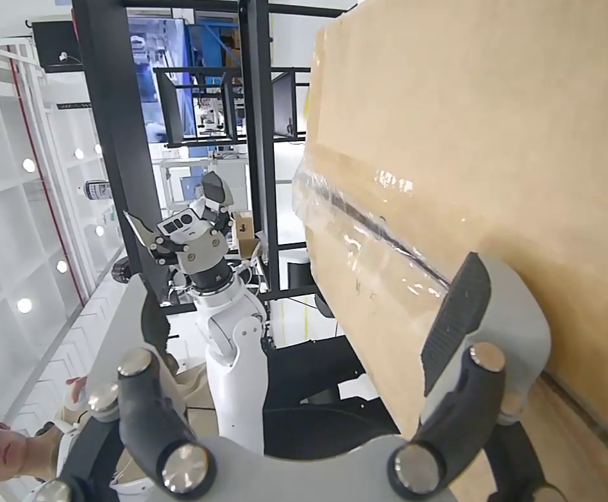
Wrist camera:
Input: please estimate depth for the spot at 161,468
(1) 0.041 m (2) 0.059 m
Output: (2)
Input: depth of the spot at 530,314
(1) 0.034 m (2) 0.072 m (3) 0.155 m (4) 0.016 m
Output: (2)
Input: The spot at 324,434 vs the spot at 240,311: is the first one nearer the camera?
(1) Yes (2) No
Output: (2)
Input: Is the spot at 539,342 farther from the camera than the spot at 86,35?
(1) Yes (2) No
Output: (2)
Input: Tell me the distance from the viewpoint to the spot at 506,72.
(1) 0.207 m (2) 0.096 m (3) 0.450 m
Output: (2)
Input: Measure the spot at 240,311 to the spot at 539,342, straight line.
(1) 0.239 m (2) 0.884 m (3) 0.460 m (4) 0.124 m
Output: (3)
